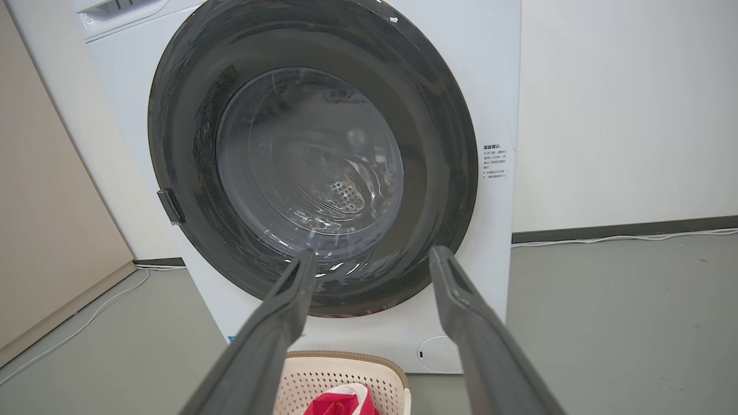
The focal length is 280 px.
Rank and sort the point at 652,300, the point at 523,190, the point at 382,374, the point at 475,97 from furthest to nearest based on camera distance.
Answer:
the point at 523,190, the point at 652,300, the point at 382,374, the point at 475,97

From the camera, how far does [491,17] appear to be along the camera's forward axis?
317 mm

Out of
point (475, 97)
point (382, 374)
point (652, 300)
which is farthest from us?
point (652, 300)

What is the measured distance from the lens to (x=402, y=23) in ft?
0.990

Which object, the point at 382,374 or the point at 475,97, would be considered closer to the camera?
the point at 475,97

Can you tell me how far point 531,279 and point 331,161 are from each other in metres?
0.738

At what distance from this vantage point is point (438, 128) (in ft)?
1.118

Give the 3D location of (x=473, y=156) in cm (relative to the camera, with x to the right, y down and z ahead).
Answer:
(12.7, -8.7, 34.4)

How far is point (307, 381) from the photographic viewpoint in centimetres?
53.9

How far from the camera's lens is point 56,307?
40.07 inches

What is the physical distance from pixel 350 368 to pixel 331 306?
0.411 feet

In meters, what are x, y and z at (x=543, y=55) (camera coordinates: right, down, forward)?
(0.483, -0.476, 0.766)

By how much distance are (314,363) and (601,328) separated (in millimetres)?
665

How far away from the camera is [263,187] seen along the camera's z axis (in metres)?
0.473

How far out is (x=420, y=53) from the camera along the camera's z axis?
31.0 centimetres

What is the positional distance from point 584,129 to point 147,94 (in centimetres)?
108.4

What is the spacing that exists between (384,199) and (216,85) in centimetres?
27.6

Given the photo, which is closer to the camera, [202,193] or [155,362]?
[202,193]

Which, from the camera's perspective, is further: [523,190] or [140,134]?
[523,190]

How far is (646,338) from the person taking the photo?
60.1cm

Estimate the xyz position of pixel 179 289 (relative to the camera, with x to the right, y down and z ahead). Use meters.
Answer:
(-0.755, 0.246, 1.109)

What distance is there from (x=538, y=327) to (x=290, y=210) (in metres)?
0.647

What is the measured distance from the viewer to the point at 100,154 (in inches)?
39.97
